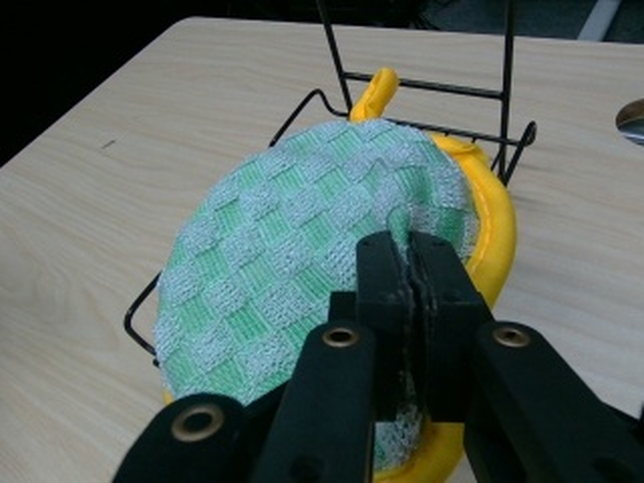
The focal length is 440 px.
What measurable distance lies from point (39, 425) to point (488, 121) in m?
0.347

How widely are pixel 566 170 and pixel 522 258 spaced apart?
73mm

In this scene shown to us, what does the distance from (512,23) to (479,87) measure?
5.40 inches

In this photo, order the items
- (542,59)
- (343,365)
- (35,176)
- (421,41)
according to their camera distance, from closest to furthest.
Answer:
(343,365) < (542,59) < (421,41) < (35,176)

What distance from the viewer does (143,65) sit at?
52.1 cm

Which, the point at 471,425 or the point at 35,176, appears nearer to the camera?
the point at 471,425

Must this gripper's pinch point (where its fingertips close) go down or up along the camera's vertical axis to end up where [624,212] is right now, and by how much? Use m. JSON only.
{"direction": "up", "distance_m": 0.025}

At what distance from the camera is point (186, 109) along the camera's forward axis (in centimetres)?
43.4

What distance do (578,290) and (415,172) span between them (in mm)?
148

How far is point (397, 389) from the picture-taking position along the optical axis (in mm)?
80

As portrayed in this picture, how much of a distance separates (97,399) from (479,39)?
0.392m

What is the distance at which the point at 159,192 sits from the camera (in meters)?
0.369

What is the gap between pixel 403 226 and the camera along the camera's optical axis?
0.371 feet

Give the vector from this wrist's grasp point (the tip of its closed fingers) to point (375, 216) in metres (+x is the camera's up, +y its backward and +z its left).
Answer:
(0.015, -0.007, 0.004)

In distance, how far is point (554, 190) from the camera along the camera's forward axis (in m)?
0.255

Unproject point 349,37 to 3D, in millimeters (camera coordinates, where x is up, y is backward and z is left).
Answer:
(201, -429, -28)

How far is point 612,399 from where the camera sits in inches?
7.17

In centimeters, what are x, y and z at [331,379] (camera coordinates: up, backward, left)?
(-2.0, -6.3, -0.1)

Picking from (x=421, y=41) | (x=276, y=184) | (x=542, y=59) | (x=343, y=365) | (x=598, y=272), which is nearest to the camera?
(x=343, y=365)

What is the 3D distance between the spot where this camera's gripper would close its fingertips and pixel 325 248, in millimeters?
20

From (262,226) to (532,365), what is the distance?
0.296 feet

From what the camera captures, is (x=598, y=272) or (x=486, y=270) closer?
(x=486, y=270)

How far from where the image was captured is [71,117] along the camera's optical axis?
1.625 feet

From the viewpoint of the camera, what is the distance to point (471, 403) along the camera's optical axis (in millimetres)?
75

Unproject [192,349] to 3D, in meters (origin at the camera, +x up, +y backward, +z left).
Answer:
(-0.029, -0.121, 0.035)

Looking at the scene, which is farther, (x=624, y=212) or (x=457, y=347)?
(x=624, y=212)

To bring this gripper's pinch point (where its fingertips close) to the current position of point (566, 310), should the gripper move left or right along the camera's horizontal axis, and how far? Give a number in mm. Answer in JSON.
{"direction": "right", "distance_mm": 105}
